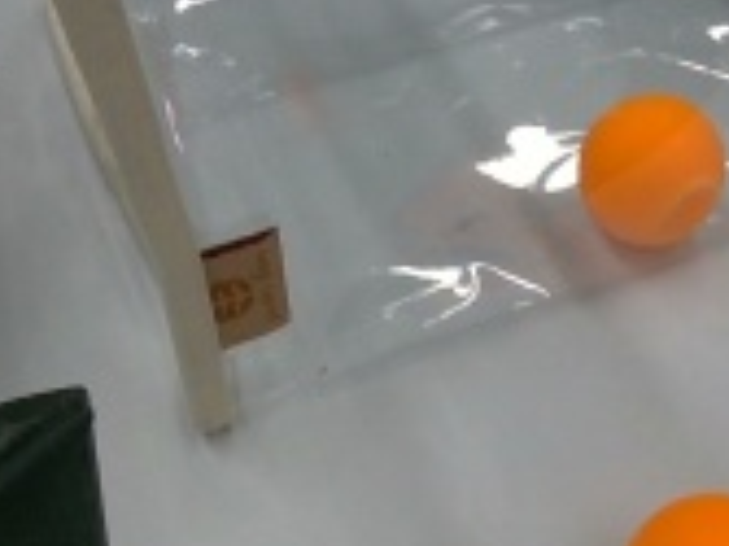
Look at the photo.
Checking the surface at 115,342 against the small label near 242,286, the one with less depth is the small label near 242,286.
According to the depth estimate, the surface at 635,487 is 22.2 cm from the camera.
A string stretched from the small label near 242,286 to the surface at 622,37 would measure 18.6 cm.
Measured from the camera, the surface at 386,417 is 24.3 cm away.
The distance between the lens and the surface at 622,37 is 32.9 cm.
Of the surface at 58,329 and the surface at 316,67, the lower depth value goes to the surface at 58,329.
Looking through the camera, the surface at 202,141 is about 31.5 cm away.
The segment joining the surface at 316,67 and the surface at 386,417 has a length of 14.1 cm.
